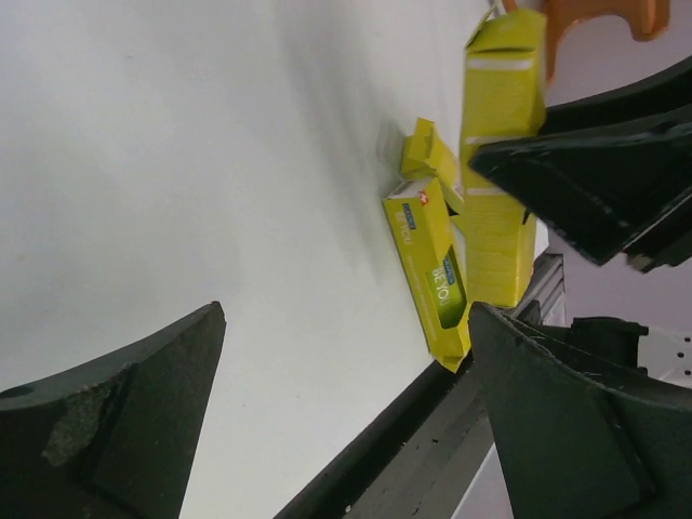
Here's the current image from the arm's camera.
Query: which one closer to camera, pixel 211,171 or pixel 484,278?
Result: pixel 211,171
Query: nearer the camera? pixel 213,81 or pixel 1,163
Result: pixel 1,163
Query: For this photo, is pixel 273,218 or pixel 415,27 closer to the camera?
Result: pixel 273,218
